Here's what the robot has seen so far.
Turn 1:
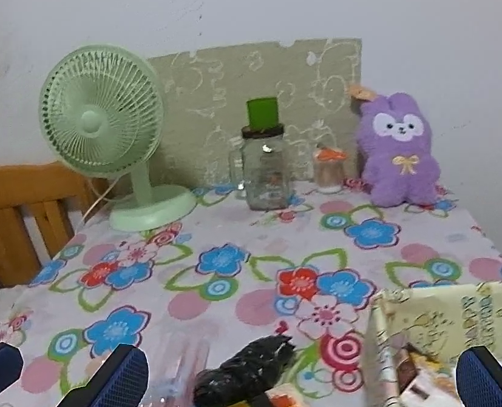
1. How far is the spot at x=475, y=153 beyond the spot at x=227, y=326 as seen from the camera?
About 30 centimetres
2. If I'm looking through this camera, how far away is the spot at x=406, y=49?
About 63 centimetres
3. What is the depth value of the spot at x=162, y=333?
About 39 centimetres
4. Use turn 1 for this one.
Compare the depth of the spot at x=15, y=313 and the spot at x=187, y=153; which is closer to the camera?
The spot at x=15, y=313
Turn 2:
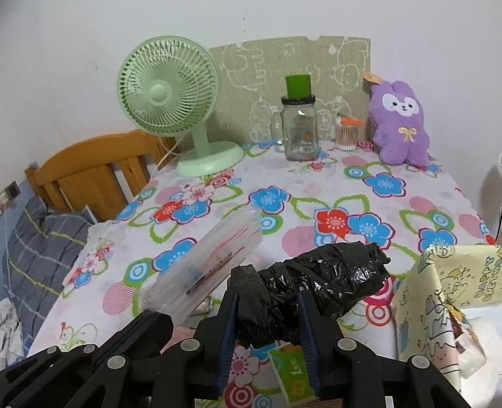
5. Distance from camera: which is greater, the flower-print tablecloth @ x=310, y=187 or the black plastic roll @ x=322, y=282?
The flower-print tablecloth
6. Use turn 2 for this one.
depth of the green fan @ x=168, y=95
About 41 centimetres
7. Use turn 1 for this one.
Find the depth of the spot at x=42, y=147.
About 79 centimetres
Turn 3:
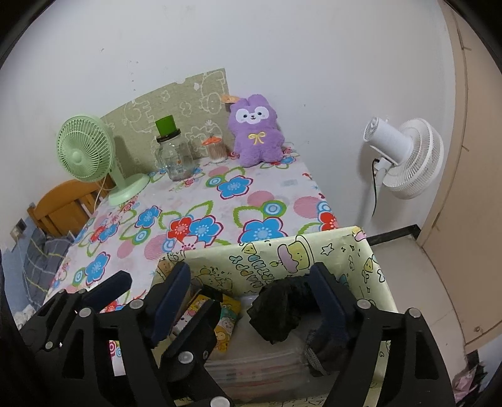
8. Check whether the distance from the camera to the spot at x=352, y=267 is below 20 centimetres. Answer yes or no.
Yes
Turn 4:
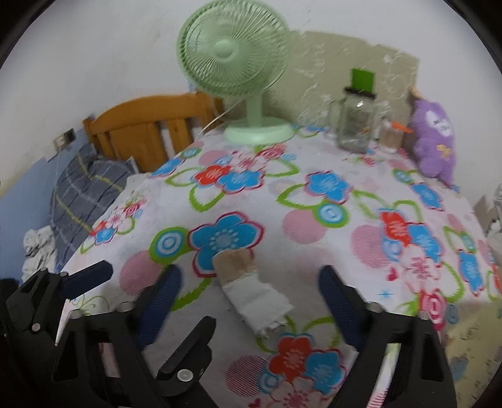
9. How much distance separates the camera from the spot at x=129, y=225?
About 24 centimetres
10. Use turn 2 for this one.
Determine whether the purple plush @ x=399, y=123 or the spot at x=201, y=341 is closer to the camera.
The spot at x=201, y=341
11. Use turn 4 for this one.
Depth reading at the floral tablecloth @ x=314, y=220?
About 23 centimetres
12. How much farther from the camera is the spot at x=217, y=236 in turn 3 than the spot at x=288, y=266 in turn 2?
19 centimetres
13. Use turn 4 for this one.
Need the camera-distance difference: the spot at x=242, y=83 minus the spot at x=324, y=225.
About 7 centimetres
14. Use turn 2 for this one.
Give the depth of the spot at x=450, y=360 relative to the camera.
About 8 centimetres
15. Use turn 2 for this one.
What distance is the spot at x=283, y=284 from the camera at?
About 12 centimetres
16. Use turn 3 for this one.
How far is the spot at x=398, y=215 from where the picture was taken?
About 87 centimetres
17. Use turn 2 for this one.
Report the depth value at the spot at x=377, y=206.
About 36 centimetres
